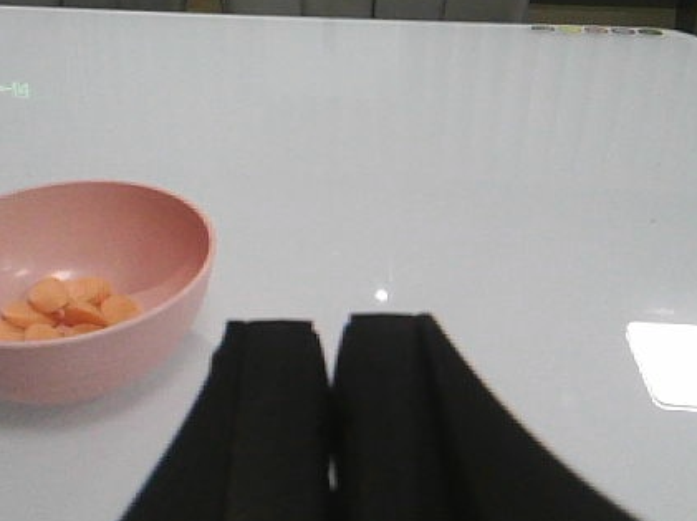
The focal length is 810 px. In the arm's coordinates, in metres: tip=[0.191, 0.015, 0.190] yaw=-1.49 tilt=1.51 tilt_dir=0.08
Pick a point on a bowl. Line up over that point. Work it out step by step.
Bowl: pixel (129, 234)
Going straight down, the gripper lands at: (332, 379)
Offset right in the picture: about -0.103 m
Offset up in the picture: about 0.274 m
Picture right, in the arm's axes = (cos(yaw), sin(yaw)) = (cos(-1.49), sin(-1.49)) = (0.081, -0.997)
Picture up, in the arm's axes = (-sin(yaw), cos(yaw)) = (0.997, 0.081)
Move = offset right * picture right + offset up * picture up = -0.103 * (0.081, -0.997) + 0.274 * (0.997, 0.081) = (0.265, 0.125) m
Goal = tip + move = (0.191, 0.015) + (0.265, 0.125) = (0.456, 0.140) m
Distance to move = sqrt(0.265^2 + 0.125^2) = 0.293 m
Lined up before the move (within 0.02 m)? 0.293 >= 0.02, so no
